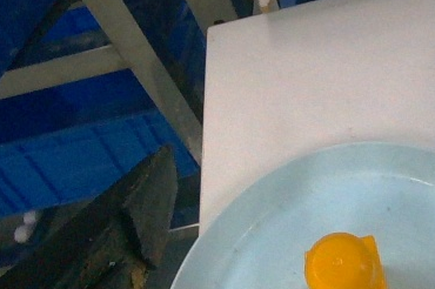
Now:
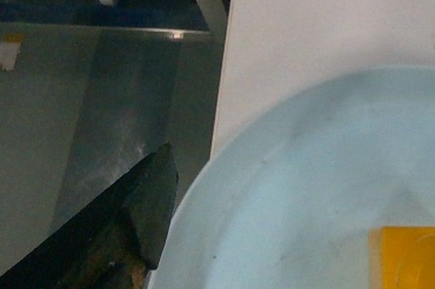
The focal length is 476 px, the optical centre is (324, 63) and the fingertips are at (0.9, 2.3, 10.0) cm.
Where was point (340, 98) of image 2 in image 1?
[284, 186]
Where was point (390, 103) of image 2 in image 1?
[322, 181]
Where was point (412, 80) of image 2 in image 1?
[332, 159]
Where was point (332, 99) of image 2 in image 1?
[278, 188]
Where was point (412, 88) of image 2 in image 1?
[334, 165]
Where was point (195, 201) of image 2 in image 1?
[185, 286]
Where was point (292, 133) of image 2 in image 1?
[254, 222]
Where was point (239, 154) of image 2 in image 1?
[214, 246]
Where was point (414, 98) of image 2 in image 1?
[338, 172]
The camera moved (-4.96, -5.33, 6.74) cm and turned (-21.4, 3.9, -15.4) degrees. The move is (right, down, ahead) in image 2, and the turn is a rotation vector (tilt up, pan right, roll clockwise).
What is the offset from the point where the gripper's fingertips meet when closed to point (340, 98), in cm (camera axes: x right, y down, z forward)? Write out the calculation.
In image 1: (284, 186)
Lens distortion: small
With the camera's turn undone = (284, 186) rotated by (21.4, -3.9, 15.4) degrees = (245, -12)
Shift in y = -12 - 98 = -110 px
Pixels from centre = -12 - 63 = -75 px
Depth = (focal length × move down - pixels from centre × move ahead) / shift = (476 × (-5.33) - (-75) × 6.74) / (-110) = (-2537.08 - (-505.5)) / (-110) = -2031.58 / (-110) = 18.5 cm
Right of the camera = (x - centre x) × depth / focal length = (340 - 324) × 18.5 / 476 = 0.6 cm
Down from the camera = (y - centre y) × depth / focal length = (98 - 63) × 18.5 / 476 = 1.4 cm
Offset = (right, down, depth) - fingertips = (0.6, 1.4, 18.5) - (0.9, 2.3, 10.0) = (-0.3, -0.9, 8.5) cm
Between the fingers? no
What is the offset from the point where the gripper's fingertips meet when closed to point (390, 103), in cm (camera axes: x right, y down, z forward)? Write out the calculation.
In image 1: (322, 181)
Lens distortion: small
With the camera's turn undone = (322, 181) rotated by (21.4, -3.9, 15.4) degrees = (283, -6)
Shift in y = -6 - 103 = -109 px
Pixels from centre = -6 - 63 = -69 px
Depth = (focal length × move down - pixels from centre × move ahead) / shift = (476 × (-5.33) - (-69) × 6.74) / (-109) = (-2537.08 - (-465.06)) / (-109) = -2072.02 / (-109) = 19.0 cm
Right of the camera = (x - centre x) × depth / focal length = (390 - 324) × 19.0 / 476 = 2.6 cm
Down from the camera = (y - centre y) × depth / focal length = (103 - 63) × 19.0 / 476 = 1.6 cm
Offset = (right, down, depth) - fingertips = (2.6, 1.6, 19.0) - (0.9, 2.3, 10.0) = (1.7, -0.7, 9.0) cm
Between the fingers? no
